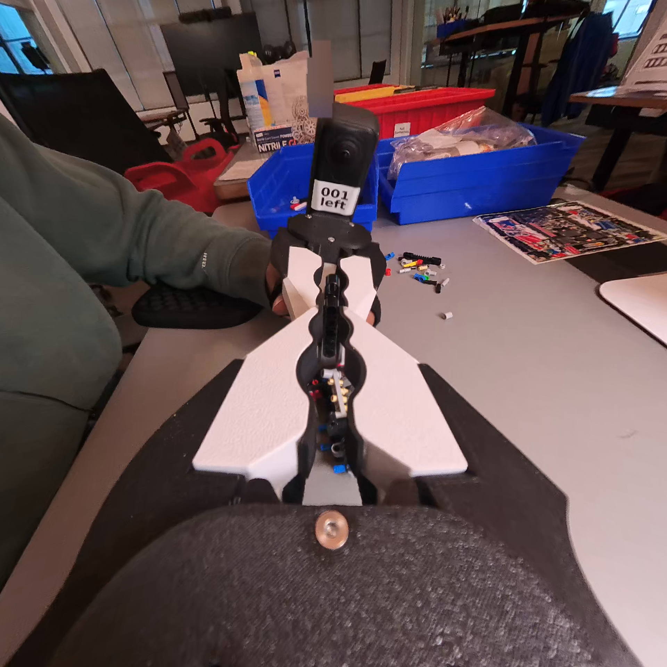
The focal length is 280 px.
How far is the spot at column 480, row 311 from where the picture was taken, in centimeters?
It's 32.0 cm away.
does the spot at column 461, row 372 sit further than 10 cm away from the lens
Yes
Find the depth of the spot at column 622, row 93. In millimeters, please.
Roughly 1434 mm from the viewpoint.
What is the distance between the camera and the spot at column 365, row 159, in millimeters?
The depth is 212 mm.
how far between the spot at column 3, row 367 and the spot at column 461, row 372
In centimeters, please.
36.9 cm or so.
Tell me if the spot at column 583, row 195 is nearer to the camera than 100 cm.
Yes
